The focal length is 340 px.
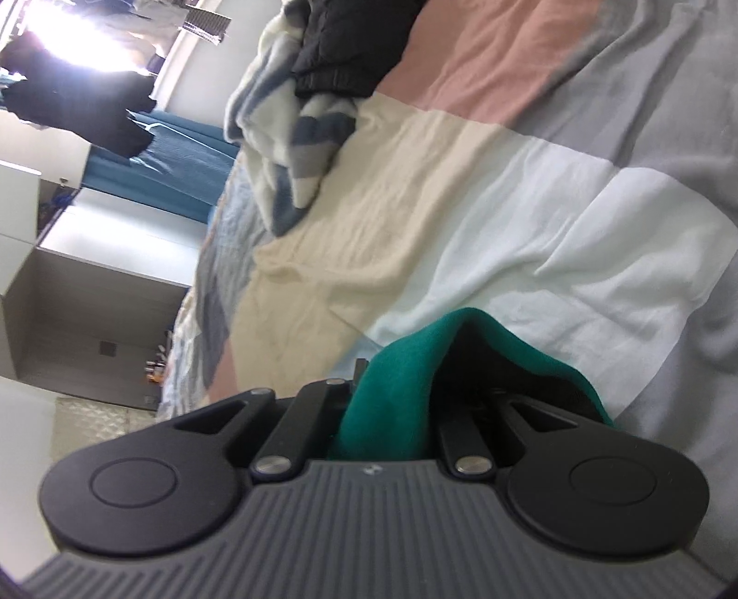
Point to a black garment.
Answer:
[341,50]

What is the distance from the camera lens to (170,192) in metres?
1.813

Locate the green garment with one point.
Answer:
(396,382)

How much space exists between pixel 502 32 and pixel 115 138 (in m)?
1.378

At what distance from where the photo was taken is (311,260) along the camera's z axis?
0.323m

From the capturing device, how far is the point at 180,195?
184.8 cm

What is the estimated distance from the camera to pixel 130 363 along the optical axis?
135.6cm

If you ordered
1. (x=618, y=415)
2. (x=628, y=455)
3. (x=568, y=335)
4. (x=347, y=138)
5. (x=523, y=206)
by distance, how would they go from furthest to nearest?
(x=347, y=138), (x=523, y=206), (x=568, y=335), (x=618, y=415), (x=628, y=455)

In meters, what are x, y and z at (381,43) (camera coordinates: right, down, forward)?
(0.006, -0.228, 0.263)

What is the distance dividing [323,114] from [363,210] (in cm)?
12.6

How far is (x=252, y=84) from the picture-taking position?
0.415 metres

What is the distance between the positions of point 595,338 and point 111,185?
2.378 meters

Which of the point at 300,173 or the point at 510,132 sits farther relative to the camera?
the point at 300,173

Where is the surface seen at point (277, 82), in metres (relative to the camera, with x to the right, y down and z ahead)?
(-0.112, -0.234, 0.332)

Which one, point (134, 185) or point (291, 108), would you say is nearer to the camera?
point (291, 108)

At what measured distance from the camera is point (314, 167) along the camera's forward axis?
1.053ft

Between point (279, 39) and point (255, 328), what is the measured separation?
406 millimetres

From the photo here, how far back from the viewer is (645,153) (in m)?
0.106

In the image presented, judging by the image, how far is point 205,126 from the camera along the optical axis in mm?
1676
